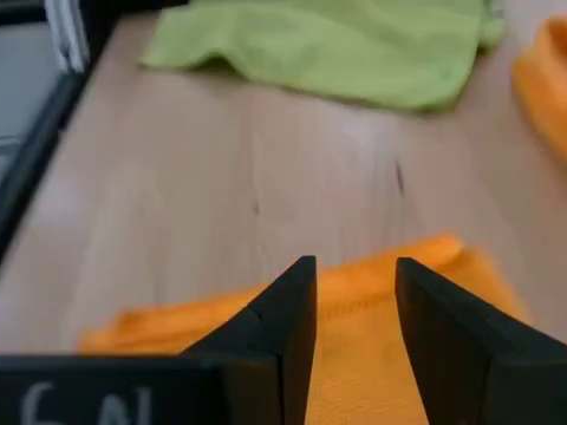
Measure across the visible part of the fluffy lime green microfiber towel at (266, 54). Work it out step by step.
Real span ≈ 29.1 cm
Edge pixels: (143, 54), (475, 54)
Apparent span = 475 - 143 = 332 px
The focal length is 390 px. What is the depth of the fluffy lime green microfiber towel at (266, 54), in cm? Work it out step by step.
Depth = focal length · real span / apparent span = 390 · 29.1 / 332 = 34.2 cm
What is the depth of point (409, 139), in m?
0.262
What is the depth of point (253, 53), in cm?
32.5
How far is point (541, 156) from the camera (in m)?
0.245
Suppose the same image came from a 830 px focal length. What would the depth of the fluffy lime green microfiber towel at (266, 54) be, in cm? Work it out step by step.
Depth = focal length · real span / apparent span = 830 · 29.1 / 332 = 72.8 cm
